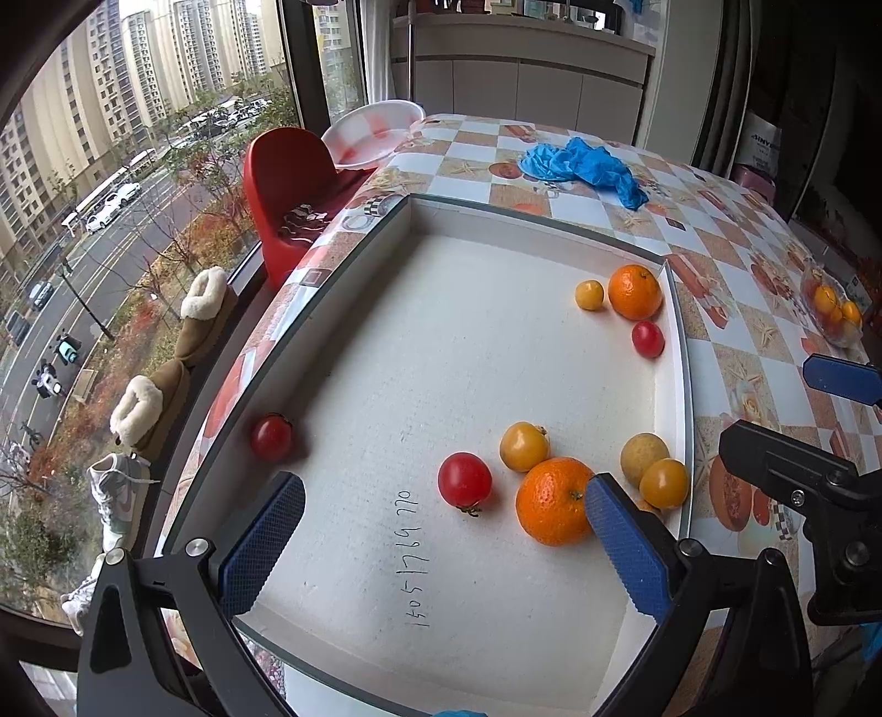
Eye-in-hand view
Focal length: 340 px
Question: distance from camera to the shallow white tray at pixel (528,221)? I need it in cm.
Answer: Close to 23 centimetres.

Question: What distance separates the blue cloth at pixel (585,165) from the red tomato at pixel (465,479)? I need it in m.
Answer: roughly 0.39 metres

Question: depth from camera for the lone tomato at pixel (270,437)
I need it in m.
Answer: It's 0.15 metres away.

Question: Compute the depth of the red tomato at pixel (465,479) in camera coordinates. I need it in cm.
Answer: I'd say 13 centimetres.

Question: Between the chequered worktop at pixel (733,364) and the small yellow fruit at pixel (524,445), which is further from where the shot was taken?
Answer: Looks like the chequered worktop.

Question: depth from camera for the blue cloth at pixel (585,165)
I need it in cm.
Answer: Estimated at 33 centimetres.

